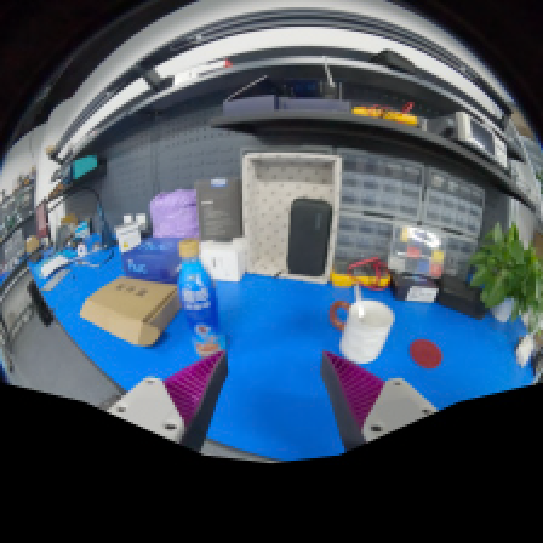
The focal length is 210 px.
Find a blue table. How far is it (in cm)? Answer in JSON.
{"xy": [279, 364], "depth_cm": 35.1}
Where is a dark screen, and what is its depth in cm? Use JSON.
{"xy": [296, 224], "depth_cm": 54.4}
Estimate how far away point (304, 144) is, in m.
0.652
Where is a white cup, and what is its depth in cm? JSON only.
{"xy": [367, 328], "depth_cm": 30.0}
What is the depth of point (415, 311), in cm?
46.0
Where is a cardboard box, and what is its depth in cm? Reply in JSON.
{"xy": [129, 309], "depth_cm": 36.9}
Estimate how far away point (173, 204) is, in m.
0.633
